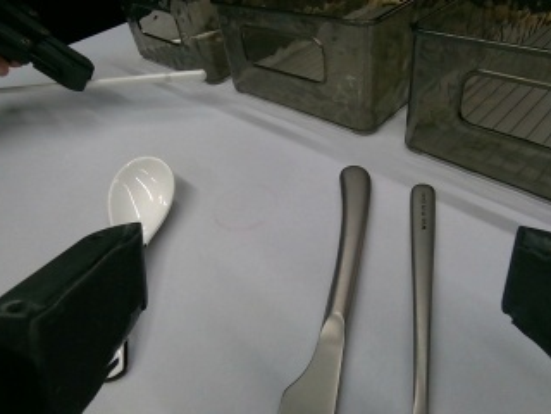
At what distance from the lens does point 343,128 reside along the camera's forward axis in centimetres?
27.0

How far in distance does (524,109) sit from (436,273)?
0.158 meters

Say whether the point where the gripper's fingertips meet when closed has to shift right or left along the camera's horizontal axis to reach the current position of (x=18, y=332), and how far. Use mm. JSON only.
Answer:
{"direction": "left", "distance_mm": 49}

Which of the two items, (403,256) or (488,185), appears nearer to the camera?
(403,256)

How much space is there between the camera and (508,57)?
0.544 ft

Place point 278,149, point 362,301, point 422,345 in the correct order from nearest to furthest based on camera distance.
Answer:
point 422,345, point 362,301, point 278,149

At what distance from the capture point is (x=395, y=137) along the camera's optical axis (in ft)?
0.831

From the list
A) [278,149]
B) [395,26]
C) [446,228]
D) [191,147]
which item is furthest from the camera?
[191,147]

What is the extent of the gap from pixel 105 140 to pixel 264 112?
0.135 meters

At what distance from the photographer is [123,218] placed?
227 millimetres

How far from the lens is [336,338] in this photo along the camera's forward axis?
158 millimetres

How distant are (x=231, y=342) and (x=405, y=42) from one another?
0.207 meters

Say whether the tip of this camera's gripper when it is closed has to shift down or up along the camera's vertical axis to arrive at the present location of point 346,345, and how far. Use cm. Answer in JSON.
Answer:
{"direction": "down", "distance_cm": 5.2}

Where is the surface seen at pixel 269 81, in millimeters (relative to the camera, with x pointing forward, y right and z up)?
(298, -4, 99)

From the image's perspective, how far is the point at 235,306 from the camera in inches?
7.06

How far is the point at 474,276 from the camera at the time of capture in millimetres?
168

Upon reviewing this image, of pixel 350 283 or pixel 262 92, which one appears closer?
pixel 350 283

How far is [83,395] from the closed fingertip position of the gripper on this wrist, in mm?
70

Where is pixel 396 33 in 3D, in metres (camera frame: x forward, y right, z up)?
(0.227, 0.075, 0.106)

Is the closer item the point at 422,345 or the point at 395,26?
the point at 422,345

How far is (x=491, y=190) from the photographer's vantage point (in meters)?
0.204

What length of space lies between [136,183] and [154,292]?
0.075m

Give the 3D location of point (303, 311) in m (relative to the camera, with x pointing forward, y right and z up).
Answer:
(0.171, 0.013, -0.048)

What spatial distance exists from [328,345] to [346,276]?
34 mm

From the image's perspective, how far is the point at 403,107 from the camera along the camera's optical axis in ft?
0.902

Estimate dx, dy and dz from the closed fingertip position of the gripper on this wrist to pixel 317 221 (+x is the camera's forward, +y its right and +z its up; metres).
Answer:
(0.097, 0.012, -0.002)

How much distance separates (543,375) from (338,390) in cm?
7.6
